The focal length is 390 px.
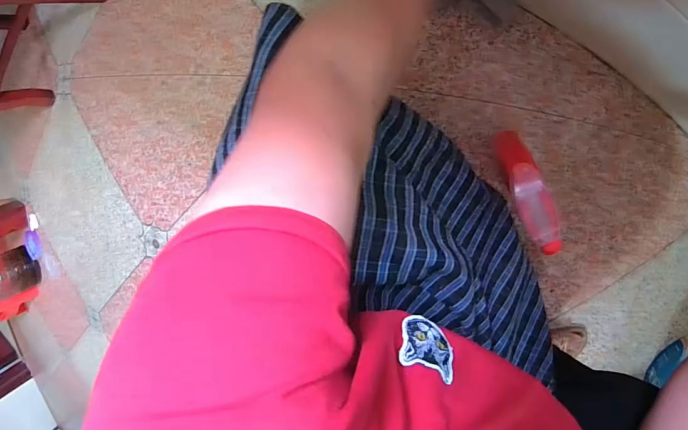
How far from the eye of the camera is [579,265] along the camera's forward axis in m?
0.546

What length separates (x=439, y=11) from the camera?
1.654ft

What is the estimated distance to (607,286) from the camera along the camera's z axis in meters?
0.540

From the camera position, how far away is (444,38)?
20.51 inches

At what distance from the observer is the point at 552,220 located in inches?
11.65

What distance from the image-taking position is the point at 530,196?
0.969 ft

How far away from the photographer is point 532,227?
302 millimetres

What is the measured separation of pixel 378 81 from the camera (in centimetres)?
25.4

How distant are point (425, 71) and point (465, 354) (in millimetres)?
451

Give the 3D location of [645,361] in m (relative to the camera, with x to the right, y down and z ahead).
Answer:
(0.583, 0.289, 0.539)

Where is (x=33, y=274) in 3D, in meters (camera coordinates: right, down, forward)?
(-1.288, 0.263, 1.213)

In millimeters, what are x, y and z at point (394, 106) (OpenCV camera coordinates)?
(47, -101, 348)

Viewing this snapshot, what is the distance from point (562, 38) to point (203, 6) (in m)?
0.637

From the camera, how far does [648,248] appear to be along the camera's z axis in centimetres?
49.5

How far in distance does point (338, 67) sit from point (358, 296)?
21.7 centimetres
